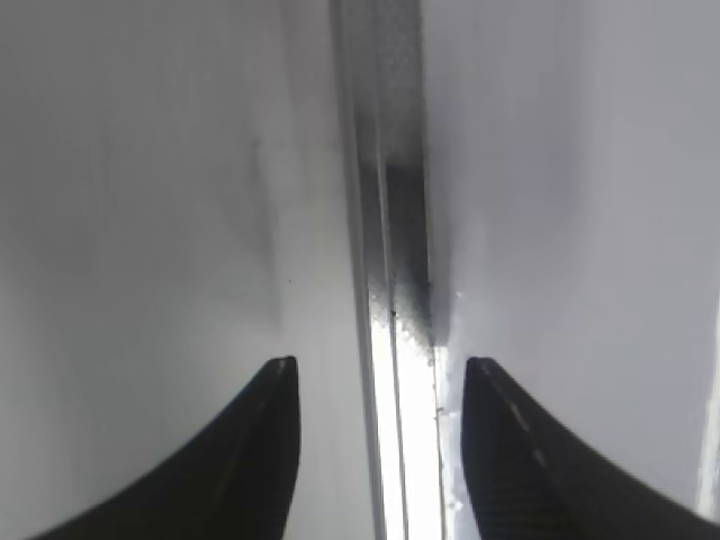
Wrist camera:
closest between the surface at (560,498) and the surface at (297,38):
The surface at (560,498)
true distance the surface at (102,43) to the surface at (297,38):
4.2cm
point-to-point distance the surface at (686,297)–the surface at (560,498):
9.9cm
